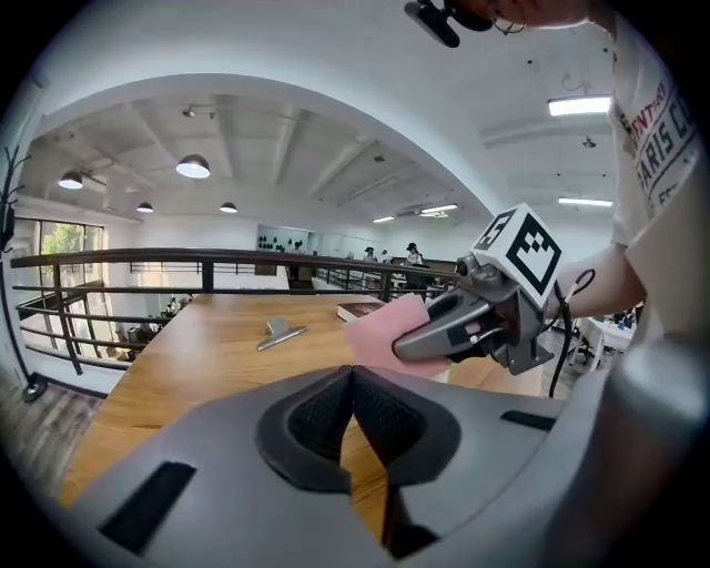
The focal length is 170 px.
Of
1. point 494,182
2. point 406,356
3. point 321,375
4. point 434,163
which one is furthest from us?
point 494,182

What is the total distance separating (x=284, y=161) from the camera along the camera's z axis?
12.111ft

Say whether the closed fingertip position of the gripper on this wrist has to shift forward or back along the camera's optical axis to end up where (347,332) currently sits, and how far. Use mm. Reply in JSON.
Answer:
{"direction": "forward", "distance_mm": 73}

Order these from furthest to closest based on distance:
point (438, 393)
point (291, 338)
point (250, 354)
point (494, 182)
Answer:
point (494, 182) → point (291, 338) → point (250, 354) → point (438, 393)

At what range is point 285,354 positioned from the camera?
1.181 feet

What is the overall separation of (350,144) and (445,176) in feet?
8.066

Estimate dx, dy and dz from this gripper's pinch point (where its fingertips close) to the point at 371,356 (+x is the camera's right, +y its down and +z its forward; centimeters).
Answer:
(1.4, 2.6, 6.5)

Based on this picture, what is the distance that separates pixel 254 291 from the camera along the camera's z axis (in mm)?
887

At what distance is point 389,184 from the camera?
4.236 meters

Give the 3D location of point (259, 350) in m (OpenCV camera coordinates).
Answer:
(-0.217, 0.155, 0.352)

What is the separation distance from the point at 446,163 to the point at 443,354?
87.40 inches

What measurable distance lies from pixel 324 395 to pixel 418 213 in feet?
19.402

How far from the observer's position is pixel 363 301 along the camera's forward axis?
97.9 centimetres

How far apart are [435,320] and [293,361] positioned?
1.018ft

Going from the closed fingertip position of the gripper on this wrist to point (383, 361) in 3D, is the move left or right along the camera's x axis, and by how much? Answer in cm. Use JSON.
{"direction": "right", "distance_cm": 2.7}

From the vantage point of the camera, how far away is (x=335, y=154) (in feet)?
11.160

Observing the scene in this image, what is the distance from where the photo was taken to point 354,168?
12.385 ft

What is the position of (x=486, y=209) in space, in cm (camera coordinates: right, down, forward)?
(229.5, -128.1, 225.3)

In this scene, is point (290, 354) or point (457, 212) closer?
point (290, 354)

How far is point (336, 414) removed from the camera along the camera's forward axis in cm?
8.2

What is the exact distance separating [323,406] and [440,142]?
237.9 centimetres

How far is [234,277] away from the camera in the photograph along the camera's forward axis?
495.9 centimetres

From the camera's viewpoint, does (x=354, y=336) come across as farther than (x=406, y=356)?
Yes

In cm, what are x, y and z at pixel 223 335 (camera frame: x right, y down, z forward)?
(-34.3, 13.8, 37.8)

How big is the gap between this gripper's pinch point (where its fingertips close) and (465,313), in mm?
99

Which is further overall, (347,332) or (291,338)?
(291,338)
